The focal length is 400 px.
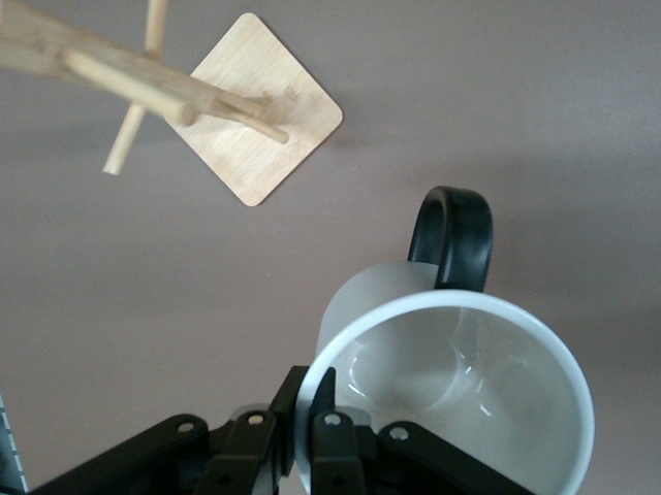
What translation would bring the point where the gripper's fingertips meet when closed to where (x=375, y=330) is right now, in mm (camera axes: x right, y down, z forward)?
(29, -26, 18)

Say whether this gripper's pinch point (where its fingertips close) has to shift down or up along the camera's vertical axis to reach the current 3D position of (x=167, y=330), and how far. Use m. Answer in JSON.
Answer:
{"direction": "down", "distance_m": 0.048}

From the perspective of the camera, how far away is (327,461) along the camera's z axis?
0.302 feet

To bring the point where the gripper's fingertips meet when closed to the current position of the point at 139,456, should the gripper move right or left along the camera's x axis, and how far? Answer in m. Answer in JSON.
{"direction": "left", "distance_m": 0.038}

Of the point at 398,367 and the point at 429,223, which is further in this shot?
the point at 398,367

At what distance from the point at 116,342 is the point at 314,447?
1.852 feet

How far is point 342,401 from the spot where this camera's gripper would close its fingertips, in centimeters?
3.4

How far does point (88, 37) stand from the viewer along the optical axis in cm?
18.6

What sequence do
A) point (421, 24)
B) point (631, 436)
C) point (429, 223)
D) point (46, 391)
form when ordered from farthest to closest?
point (46, 391), point (631, 436), point (421, 24), point (429, 223)

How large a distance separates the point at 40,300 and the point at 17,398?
0.18 metres

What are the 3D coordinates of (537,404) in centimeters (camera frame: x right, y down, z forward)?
(7.5, 5.7, 14.7)

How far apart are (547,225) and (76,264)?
2.013 ft

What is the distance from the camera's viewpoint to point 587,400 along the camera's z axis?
12.5 cm

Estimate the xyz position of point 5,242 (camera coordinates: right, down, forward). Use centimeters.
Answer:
(-45.9, -1.3, 55.5)

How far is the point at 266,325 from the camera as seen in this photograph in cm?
53.6

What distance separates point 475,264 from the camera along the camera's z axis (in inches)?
4.88

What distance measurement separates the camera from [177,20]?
46.2cm

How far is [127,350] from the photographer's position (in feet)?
1.87

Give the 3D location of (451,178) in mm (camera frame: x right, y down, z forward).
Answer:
(138, -85, 467)

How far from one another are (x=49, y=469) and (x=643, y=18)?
1000mm

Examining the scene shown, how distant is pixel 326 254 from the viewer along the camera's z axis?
0.51 m

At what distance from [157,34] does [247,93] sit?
0.20 m

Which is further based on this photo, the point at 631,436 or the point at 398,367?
the point at 631,436

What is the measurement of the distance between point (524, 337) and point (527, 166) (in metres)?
0.37

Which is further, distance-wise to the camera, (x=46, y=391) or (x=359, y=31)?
(x=46, y=391)

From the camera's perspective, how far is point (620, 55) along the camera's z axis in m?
0.42

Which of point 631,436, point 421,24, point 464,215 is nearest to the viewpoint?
point 464,215
